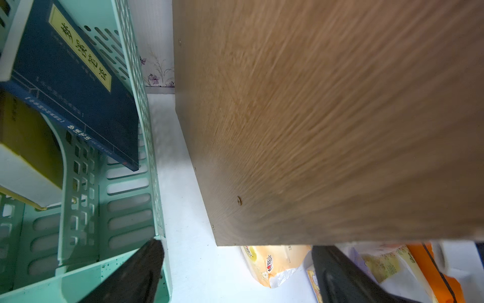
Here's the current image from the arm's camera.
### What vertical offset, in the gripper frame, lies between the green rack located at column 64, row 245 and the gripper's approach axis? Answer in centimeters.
6.2 centimeters down

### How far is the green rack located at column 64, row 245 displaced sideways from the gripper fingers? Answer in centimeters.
16.8 centimeters left

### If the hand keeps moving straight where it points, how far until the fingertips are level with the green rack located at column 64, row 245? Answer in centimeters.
Approx. 4.4 centimeters

